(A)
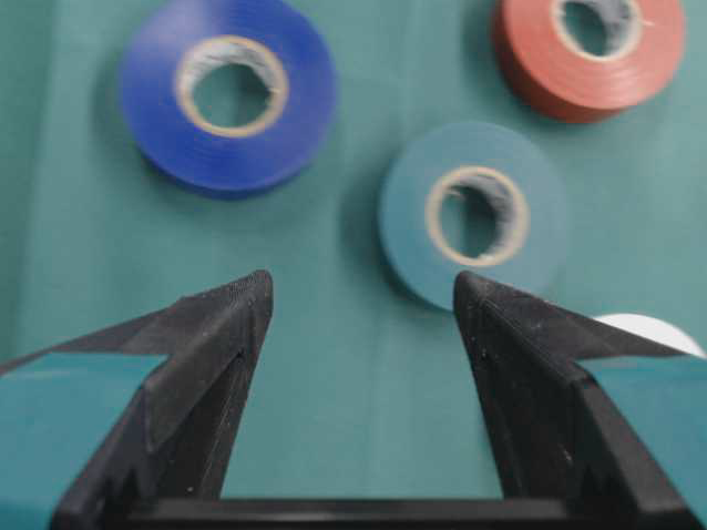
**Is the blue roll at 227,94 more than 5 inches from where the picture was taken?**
yep

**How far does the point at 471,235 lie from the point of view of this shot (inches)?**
10.7 inches

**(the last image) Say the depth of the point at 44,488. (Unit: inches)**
3.4 inches

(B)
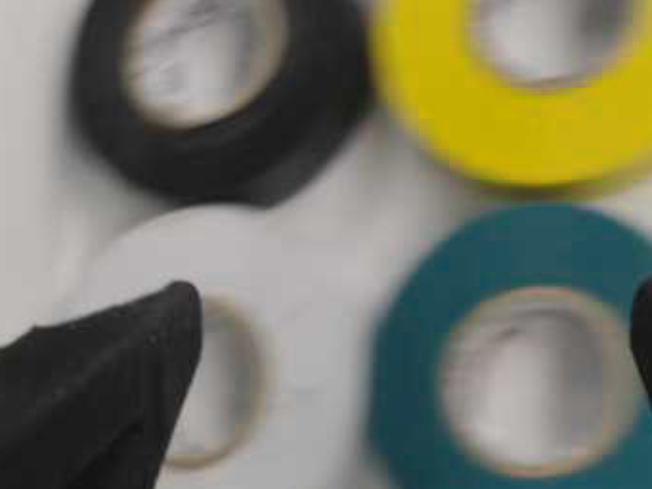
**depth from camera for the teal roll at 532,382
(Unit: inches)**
9.7 inches

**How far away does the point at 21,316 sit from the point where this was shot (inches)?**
11.2 inches

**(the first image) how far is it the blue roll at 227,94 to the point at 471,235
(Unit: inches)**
4.2 inches

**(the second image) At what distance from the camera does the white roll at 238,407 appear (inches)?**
10.6 inches

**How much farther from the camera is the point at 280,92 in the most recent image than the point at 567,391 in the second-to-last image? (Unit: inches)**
6.6 inches

